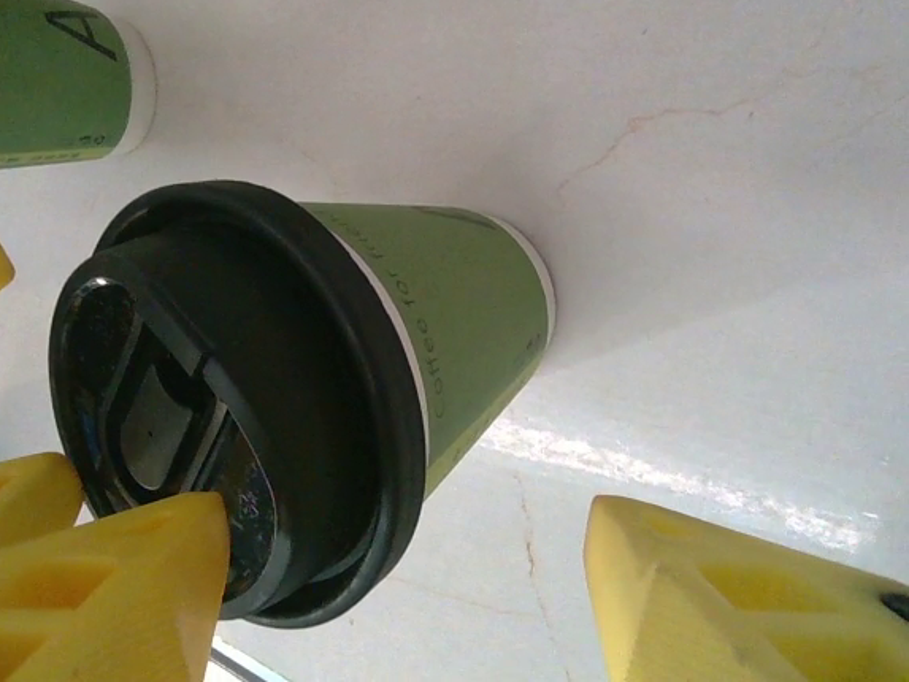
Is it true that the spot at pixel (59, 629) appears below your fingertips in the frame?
Yes.

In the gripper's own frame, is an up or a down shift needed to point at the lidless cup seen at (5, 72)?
Up.

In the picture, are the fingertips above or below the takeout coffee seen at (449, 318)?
Below.

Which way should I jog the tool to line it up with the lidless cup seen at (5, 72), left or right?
Left.

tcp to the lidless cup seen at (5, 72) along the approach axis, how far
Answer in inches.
Around 6.1 in.

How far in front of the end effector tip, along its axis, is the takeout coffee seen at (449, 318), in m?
Around 0.040 m.

